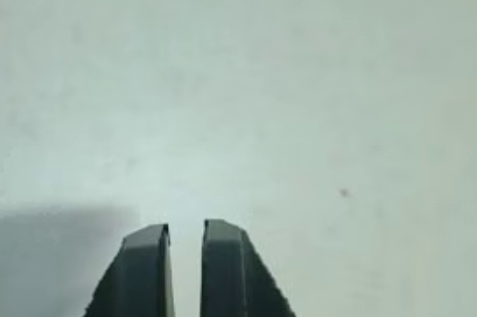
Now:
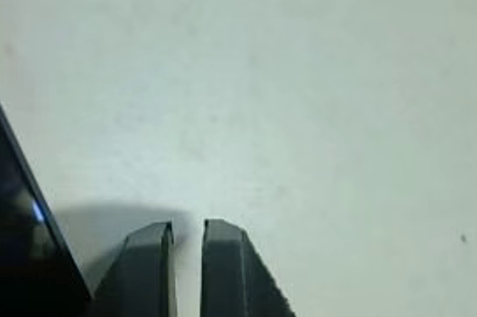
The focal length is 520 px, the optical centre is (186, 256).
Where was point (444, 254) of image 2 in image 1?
[322, 210]
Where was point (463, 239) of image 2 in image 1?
[341, 193]
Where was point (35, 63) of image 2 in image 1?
out of view
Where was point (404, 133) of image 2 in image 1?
[255, 95]
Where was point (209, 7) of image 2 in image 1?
out of view
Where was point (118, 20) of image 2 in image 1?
out of view
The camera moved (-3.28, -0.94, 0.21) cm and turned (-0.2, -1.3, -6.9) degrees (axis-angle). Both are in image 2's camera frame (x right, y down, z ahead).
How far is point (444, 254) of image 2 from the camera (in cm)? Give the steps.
Same point in image 1: (322, 210)
Lens distortion: small
Corrected for the turn = (322, 210) rotated by (0.2, 1.3, 6.9) degrees = (339, 225)
Disparity in x = 339 - 444 = -105 px
Pixels from centre = 339 - 186 = 153 px
Depth = (focal length · move right - pixels from centre · move ahead) / disparity = (520 · (-3.28) - 153 · 0.21) / (-105) = (-1705.6 - 32.13) / (-105) = -1737.73 / (-105) = 16.5 cm
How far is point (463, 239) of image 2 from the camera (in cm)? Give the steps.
Same point in image 1: (341, 193)
Lens distortion: small
Corrected for the turn = (341, 193) rotated by (0.2, 1.3, 6.9) degrees = (361, 211)
Disparity in x = 361 - 463 = -102 px
Pixels from centre = 361 - 186 = 175 px
Depth = (focal length · move right - pixels from centre · move ahead) / disparity = (520 · (-3.28) - 175 · 0.21) / (-102) = (-1705.6 - 36.75) / (-102) = -1742.35 / (-102) = 17.1 cm
